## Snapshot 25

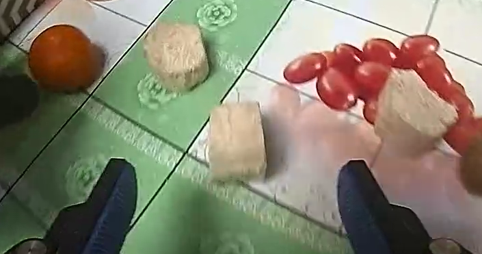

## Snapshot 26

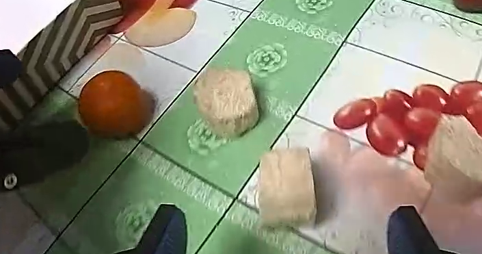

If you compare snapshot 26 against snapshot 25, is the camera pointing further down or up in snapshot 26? Up
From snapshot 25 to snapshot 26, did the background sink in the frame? Yes
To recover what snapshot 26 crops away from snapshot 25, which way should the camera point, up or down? Down
